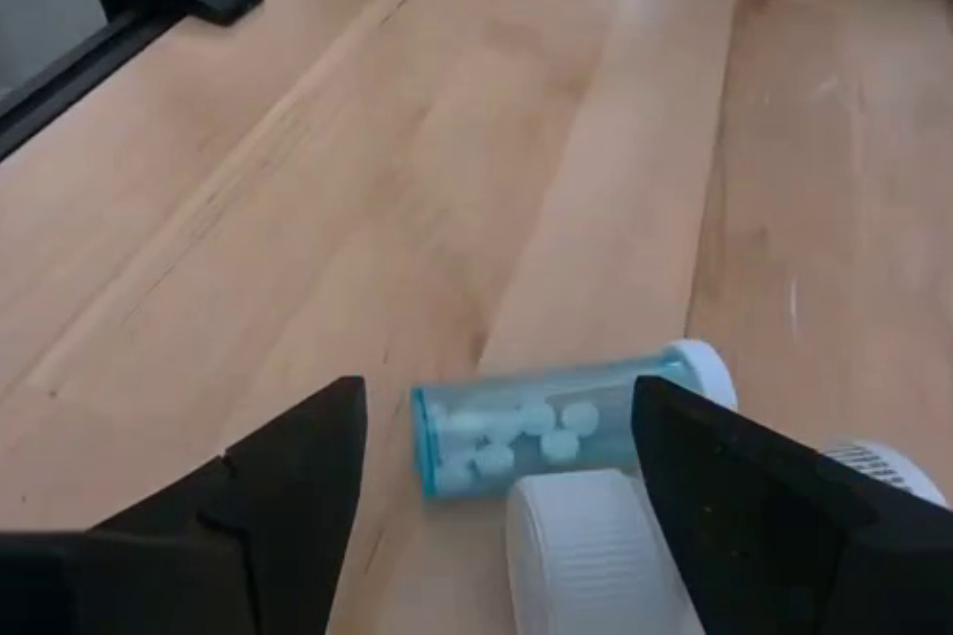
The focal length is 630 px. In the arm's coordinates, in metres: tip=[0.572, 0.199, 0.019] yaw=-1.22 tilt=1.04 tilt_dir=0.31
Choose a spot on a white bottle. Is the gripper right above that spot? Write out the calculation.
White bottle: pixel (593, 557)
Spot straight below the gripper: (499, 426)
Offset right in the picture ≈ 0.013 m
Offset up in the picture ≈ -0.026 m
Picture right, in the arm's axes = (cos(yaw), sin(yaw)) = (cos(-1.22), sin(-1.22)) = (0.344, -0.939)
Picture up, in the arm's axes = (-sin(yaw), cos(yaw)) = (0.939, 0.344)
Move = offset right × picture right + offset up × picture up = 0.013 × (0.344, -0.939) + (-0.026) × (0.939, 0.344) = (-0.020, -0.021) m
Target = tip + move = (0.572, 0.199) + (-0.020, -0.021) = (0.552, 0.178) m
Distance to move = √((-0.020)² + (-0.021)²) = 0.029 m
Lined up (within 0.02 m)? 0.029 ≥ 0.02, so no
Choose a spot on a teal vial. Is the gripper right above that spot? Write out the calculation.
Teal vial: pixel (547, 430)
Spot straight below the gripper: (499, 426)
Offset right in the picture ≈ 0.009 m
Offset up in the picture ≈ 0.000 m
Picture right, in the arm's axes = (cos(yaw), sin(yaw)) = (cos(-1.22), sin(-1.22)) = (0.344, -0.939)
Picture up, in the arm's axes = (-sin(yaw), cos(yaw)) = (0.939, 0.344)
Move = offset right × picture right + offset up × picture up = 0.009 × (0.344, -0.939) + 0.000 × (0.939, 0.344) = (0.003, -0.008) m
Target = tip + move = (0.572, 0.199) + (0.003, -0.008) = (0.575, 0.191) m
Distance to move = √(0.003² + (-0.008)²) = 0.009 m
Lined up (within 0.02 m)? 0.009 < 0.02, so yes
